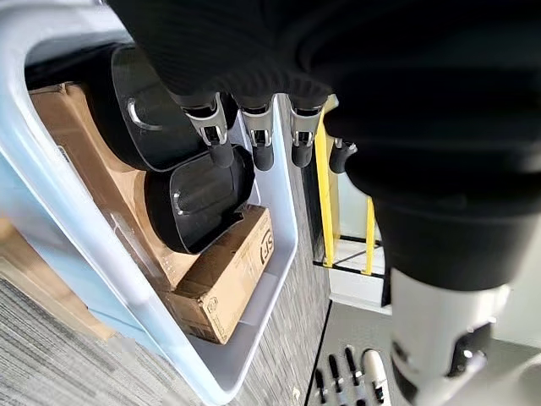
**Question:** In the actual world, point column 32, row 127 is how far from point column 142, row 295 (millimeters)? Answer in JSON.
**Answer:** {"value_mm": 150}

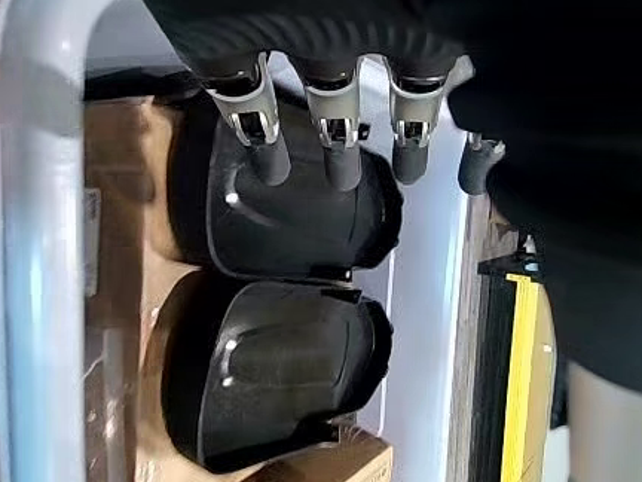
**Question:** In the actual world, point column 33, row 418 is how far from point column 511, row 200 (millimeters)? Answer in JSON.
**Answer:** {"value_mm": 182}

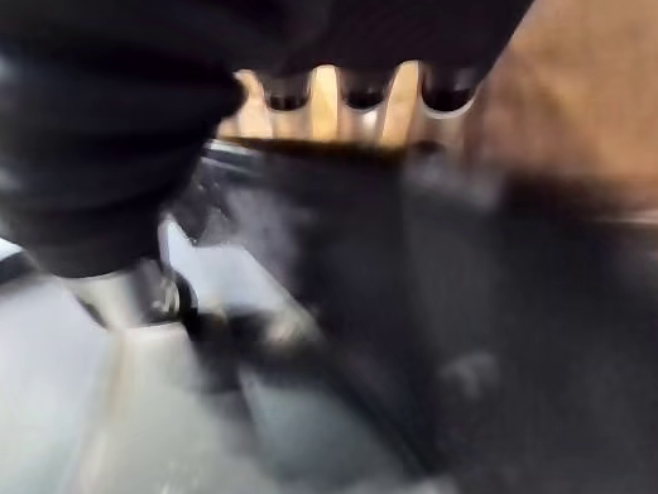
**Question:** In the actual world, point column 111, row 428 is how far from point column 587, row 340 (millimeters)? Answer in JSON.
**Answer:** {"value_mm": 152}

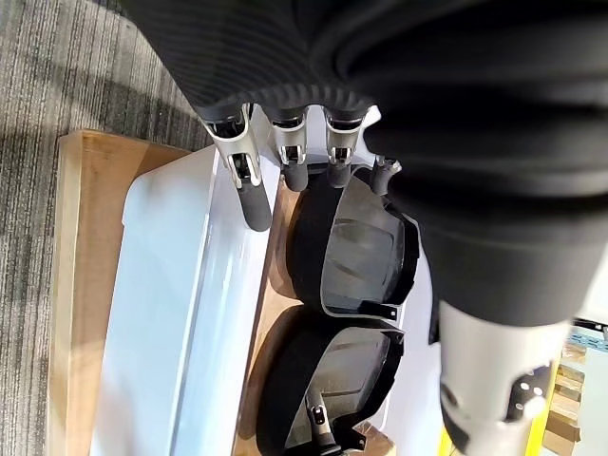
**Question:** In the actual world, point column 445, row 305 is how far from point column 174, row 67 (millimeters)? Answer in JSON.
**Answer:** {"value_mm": 82}

